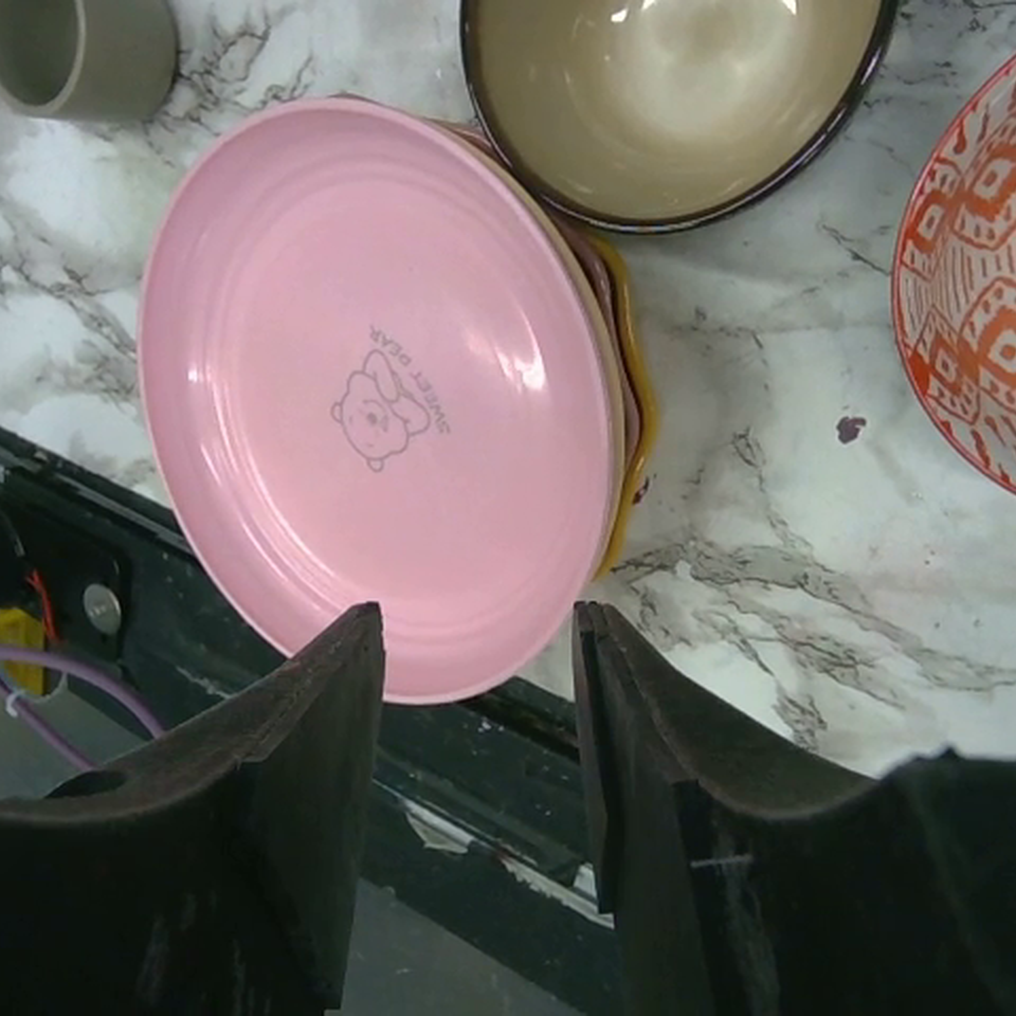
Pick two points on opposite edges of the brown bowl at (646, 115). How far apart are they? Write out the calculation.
Real size ≈ 9.8 cm
Edge pixels: (479, 116), (847, 116)
Size in pixels = 847 − 479 = 368 px
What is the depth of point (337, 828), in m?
0.110
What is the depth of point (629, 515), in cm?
30.7
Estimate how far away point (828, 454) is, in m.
0.270
